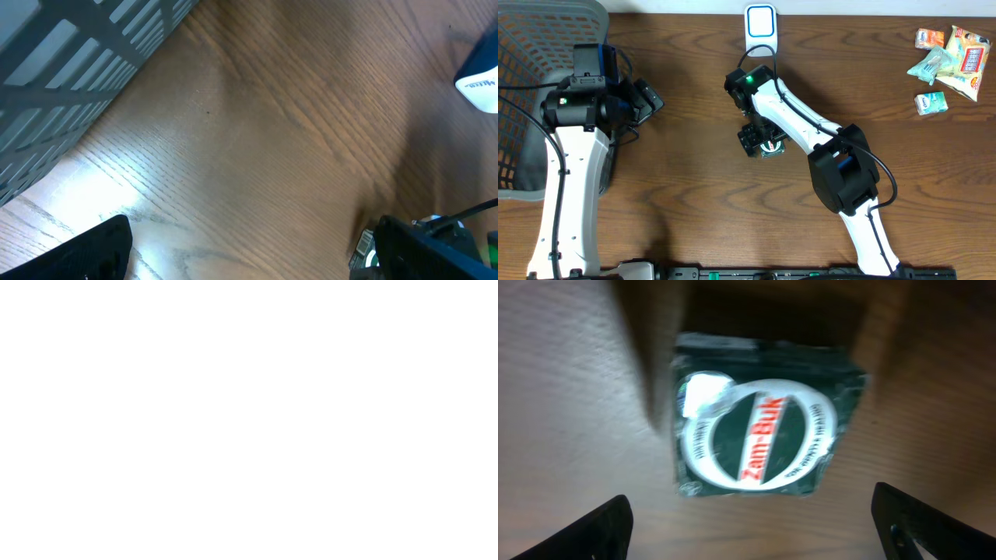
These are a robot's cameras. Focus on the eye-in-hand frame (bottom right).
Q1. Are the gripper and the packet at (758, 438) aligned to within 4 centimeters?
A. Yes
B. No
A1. A.

